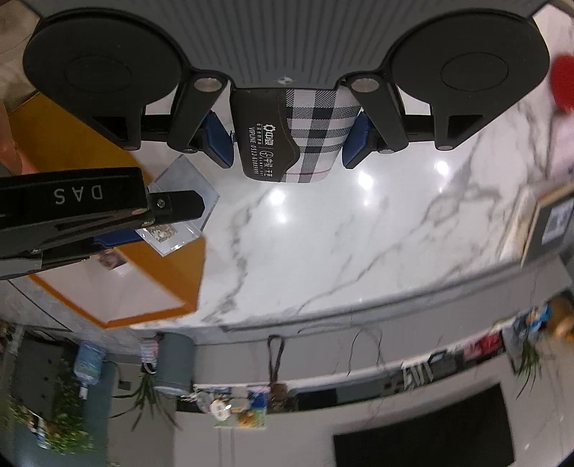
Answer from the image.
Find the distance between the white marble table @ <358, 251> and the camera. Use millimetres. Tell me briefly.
About 415mm from the camera.
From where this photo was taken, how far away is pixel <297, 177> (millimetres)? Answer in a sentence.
It's about 144mm away.
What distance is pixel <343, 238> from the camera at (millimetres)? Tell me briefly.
Approximately 392mm.
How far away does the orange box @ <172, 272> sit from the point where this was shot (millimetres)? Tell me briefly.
Approximately 276mm.
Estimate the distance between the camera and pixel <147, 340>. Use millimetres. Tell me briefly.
Estimated at 1631mm.
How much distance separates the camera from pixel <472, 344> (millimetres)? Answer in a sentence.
I'd say 1435mm.
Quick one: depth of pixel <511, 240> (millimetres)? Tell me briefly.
Looks like 415mm.
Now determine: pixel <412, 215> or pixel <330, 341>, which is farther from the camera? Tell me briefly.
pixel <330, 341>
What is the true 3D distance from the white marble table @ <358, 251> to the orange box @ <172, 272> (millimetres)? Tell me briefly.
~280mm
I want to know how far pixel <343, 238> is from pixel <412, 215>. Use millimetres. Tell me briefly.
Best guess: 111mm.
